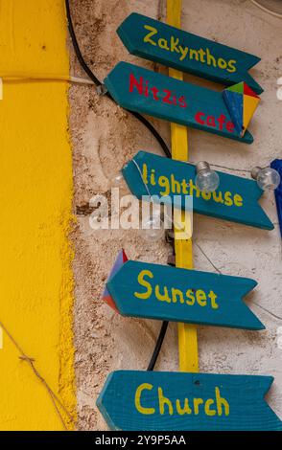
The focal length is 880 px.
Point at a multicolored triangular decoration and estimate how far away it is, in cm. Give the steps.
Location: (112, 273)
Opposite edges: (107, 303), (122, 250)
Apparent size = √((122 − 107)² + (303 − 250)²) = 55 px
Physical size ≈ 13.4 cm
Distance = focal length × physical size ÷ apparent size = 880 × 13.4 ÷ 55 = 214.4 cm
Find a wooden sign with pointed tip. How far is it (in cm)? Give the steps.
Location: (181, 295)
Opposite edges: (106, 283), (262, 324)
Apparent size = √((262 − 106)² + (324 − 283)²) = 161 px
Physical size ≈ 39.7 cm
Distance = focal length × physical size ÷ apparent size = 880 × 39.7 ÷ 161 = 217.0 cm
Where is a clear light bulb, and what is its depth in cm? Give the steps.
Location: (206, 177)
Opposite edges: (199, 162), (212, 191)
Apparent size = √((212 − 199)² + (191 − 162)²) = 32 px
Physical size ≈ 8.5 cm
Distance = focal length × physical size ÷ apparent size = 880 × 8.5 ÷ 32 = 233.8 cm
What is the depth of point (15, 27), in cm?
237.5
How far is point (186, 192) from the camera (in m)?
2.324
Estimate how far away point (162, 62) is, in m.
2.462
